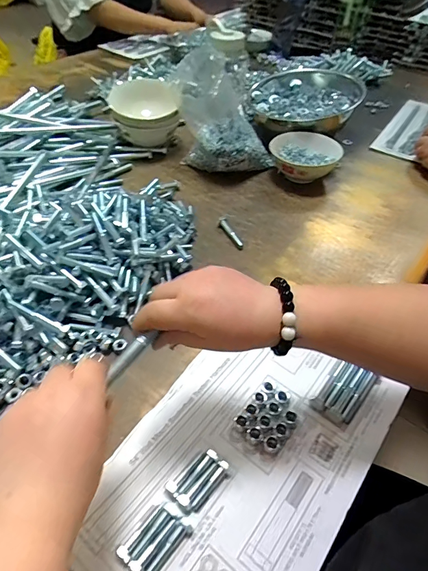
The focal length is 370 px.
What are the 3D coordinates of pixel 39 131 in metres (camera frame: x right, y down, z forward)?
(-0.352, -0.311, 0.736)

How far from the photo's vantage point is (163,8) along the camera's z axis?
1.564m

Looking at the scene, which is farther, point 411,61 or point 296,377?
point 411,61

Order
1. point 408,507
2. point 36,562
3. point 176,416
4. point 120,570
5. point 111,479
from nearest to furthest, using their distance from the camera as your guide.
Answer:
1. point 36,562
2. point 408,507
3. point 120,570
4. point 111,479
5. point 176,416

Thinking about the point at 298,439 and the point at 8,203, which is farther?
the point at 8,203

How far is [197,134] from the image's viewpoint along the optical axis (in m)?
0.685

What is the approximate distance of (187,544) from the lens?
298mm

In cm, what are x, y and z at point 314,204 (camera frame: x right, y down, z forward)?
(18.3, -14.7, 66.6)

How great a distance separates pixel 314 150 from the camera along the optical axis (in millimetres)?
730

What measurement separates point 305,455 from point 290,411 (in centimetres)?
4.2

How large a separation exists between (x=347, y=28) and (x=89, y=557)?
5.095 feet

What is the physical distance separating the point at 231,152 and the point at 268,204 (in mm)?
118

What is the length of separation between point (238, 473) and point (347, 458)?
10.5 cm

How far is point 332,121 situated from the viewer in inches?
30.29

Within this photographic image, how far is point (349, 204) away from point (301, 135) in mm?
177

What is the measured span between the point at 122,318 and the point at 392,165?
0.669 metres

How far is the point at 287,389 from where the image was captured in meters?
0.395

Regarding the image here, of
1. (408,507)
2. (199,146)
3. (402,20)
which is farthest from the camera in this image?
(402,20)

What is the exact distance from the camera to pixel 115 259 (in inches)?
18.83

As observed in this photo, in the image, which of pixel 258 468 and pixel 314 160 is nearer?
pixel 258 468

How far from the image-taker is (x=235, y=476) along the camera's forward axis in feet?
1.101

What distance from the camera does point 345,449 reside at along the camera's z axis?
0.351 meters

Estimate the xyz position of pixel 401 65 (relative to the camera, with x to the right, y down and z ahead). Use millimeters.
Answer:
(628, -737, 1222)
